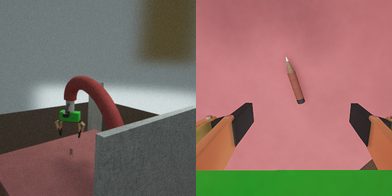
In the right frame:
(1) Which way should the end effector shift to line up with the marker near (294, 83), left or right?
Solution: Left, I think.
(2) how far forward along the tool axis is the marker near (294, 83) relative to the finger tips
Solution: 9.2 cm more.
